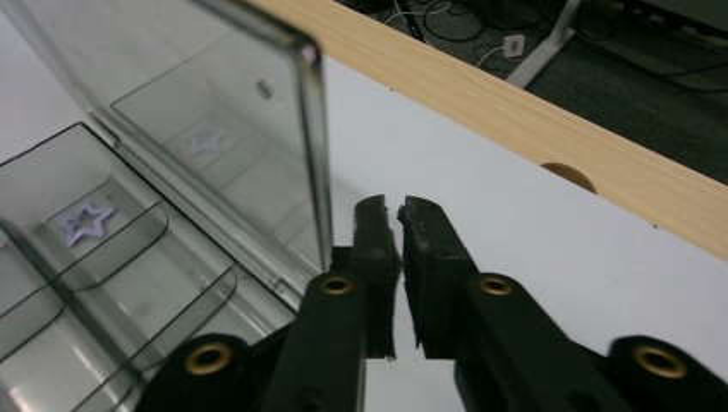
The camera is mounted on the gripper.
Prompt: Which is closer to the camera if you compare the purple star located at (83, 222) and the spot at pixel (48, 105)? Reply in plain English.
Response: Between the purple star located at (83, 222) and the spot at pixel (48, 105), the lens is nearest to the purple star located at (83, 222).

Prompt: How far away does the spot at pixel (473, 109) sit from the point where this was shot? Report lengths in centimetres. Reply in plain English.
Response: The spot at pixel (473, 109) has a depth from the camera of 32.2 cm.

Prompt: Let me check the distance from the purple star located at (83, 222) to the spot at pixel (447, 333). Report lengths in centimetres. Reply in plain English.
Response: As the crow flies, the purple star located at (83, 222) to the spot at pixel (447, 333) is 23.1 cm.

